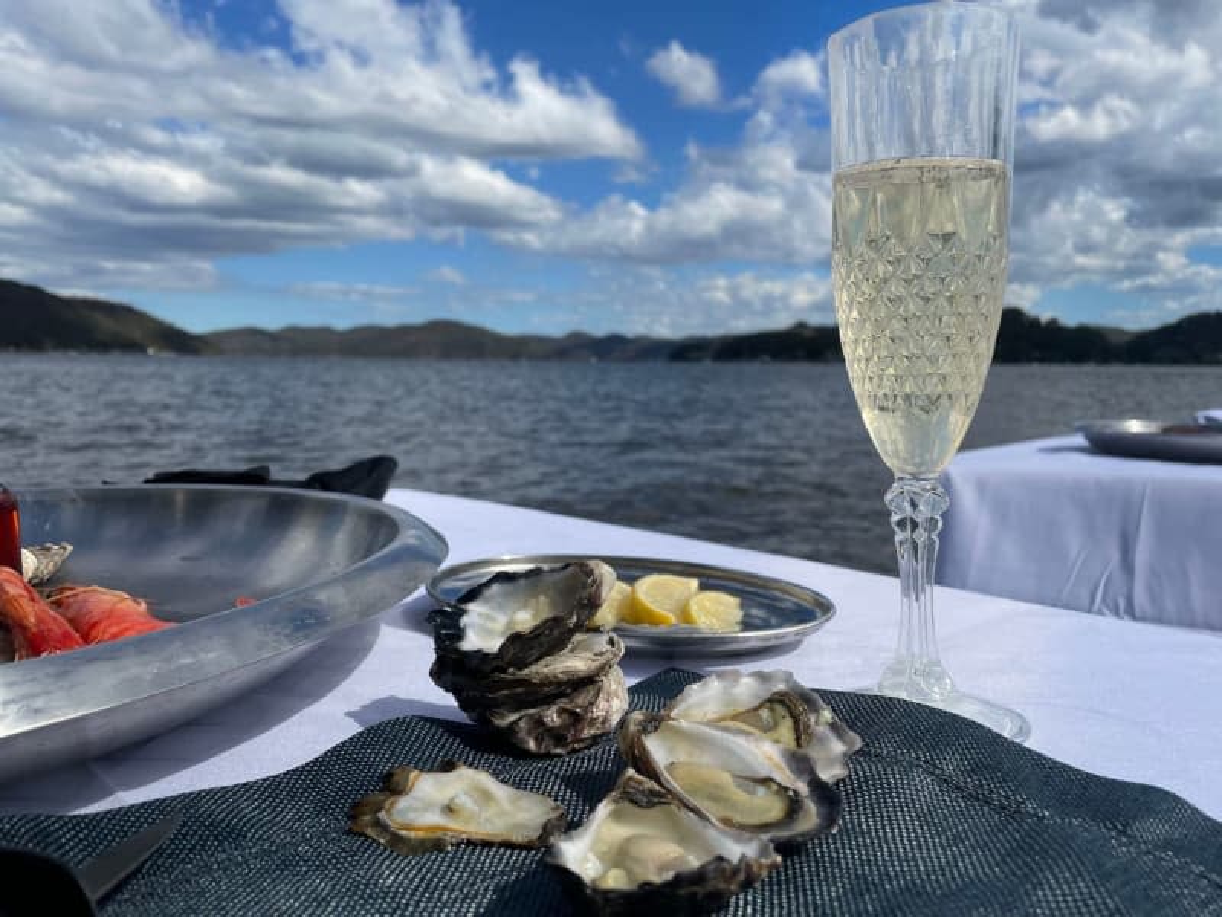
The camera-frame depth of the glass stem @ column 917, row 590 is 558 mm.
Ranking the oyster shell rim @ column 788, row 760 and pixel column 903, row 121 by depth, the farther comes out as pixel column 903, row 121.
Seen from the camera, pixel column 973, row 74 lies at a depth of 538 mm.
